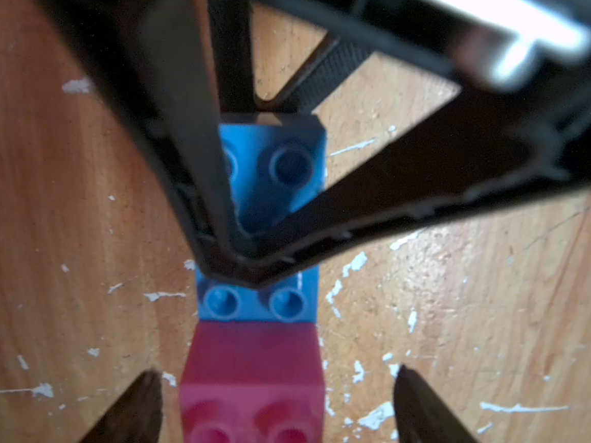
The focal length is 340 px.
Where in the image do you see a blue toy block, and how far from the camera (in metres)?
(258, 320), 0.087 metres

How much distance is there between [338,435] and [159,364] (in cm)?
11.4

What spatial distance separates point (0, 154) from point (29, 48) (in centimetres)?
4.9

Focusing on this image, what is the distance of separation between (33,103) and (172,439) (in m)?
0.194

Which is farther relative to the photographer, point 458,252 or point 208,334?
point 458,252

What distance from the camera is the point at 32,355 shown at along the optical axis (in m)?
0.192

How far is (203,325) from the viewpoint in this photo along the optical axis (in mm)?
85

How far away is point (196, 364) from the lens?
2.97 inches

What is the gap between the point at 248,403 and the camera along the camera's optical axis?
7.4 centimetres

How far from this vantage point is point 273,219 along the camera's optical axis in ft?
0.257

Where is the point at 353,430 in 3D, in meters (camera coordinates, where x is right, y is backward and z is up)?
(0.033, -0.220, -0.117)

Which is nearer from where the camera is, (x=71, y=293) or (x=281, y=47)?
(x=281, y=47)

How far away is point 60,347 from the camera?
0.624ft

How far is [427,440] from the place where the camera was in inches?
3.14

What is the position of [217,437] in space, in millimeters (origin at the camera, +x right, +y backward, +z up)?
(-17, -76, -43)

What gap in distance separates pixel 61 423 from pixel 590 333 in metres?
0.306

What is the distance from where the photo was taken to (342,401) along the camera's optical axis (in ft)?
0.692
